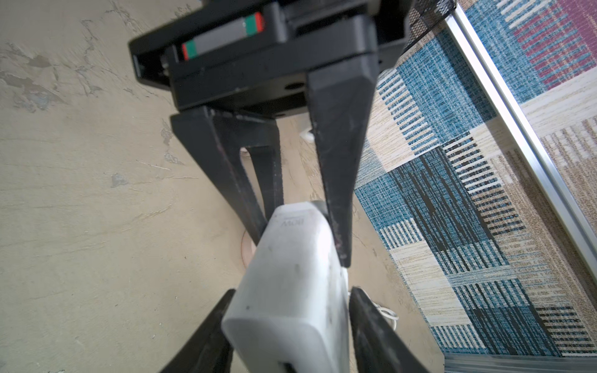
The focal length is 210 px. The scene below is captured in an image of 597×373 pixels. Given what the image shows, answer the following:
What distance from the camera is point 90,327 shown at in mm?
190

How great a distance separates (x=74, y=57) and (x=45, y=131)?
11.0 centimetres

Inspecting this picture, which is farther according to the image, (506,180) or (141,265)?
(506,180)

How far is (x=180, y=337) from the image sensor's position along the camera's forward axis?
23.0cm

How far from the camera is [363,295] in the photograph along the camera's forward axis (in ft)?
0.289

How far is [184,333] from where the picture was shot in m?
0.234

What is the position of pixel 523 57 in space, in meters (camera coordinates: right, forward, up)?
(0.451, 0.415, 0.234)

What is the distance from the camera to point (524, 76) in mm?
420

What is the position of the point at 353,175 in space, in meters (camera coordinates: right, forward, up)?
(0.021, 0.076, 0.003)

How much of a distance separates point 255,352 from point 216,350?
14 millimetres

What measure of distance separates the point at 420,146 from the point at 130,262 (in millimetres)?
628

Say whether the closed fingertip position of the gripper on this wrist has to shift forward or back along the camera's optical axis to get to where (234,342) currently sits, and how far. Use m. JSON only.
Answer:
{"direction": "back", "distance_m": 0.029}

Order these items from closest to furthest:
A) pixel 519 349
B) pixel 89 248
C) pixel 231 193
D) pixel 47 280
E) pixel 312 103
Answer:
1. pixel 312 103
2. pixel 231 193
3. pixel 47 280
4. pixel 89 248
5. pixel 519 349

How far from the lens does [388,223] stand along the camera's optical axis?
2.134 feet

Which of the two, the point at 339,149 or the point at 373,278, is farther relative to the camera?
the point at 373,278

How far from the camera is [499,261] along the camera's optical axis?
0.526m

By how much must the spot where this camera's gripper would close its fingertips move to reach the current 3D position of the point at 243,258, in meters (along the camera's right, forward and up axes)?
(-0.075, 0.218, -0.053)

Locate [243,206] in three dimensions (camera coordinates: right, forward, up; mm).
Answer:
(-23, 93, -9)

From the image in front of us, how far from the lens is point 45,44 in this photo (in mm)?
253

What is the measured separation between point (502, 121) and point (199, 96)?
0.602 m

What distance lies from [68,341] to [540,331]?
0.890 m

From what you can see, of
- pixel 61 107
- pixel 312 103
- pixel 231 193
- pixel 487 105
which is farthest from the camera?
pixel 487 105

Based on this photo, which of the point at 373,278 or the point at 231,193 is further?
the point at 373,278

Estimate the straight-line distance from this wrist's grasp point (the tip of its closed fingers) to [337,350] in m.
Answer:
0.032

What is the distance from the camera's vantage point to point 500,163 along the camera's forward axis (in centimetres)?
47.6

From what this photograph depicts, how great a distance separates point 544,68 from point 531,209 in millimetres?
272

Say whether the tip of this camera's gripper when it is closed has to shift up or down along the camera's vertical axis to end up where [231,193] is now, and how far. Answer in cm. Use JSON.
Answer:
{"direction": "up", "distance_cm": 4.7}
